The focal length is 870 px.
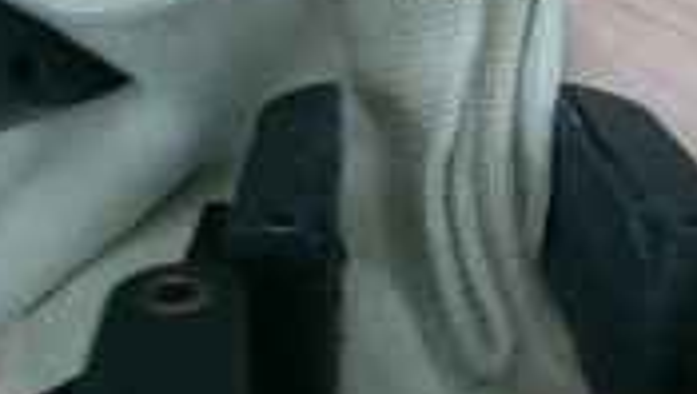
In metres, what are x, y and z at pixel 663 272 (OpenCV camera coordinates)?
(0.025, 0.006, 0.070)

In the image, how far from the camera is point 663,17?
0.401 feet

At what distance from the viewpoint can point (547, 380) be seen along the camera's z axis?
0.326 feet

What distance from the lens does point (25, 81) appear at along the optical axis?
0.07 metres

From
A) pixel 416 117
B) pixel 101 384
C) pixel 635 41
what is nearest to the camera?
pixel 101 384

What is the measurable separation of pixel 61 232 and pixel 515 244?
0.184ft

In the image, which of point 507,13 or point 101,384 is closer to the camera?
point 101,384

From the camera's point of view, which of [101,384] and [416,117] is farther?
[416,117]

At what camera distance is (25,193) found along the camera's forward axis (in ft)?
0.36

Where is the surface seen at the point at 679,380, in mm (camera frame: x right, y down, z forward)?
(27, 15, 73)

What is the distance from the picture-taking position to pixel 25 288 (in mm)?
103

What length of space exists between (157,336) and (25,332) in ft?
0.18

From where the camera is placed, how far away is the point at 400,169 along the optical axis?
0.09 meters

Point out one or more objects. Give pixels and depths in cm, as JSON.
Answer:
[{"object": "sock", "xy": [408, 77], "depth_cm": 8.8}]

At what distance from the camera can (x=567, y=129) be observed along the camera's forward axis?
0.288 ft

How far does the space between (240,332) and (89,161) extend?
4.5 centimetres

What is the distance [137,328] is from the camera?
0.06 meters
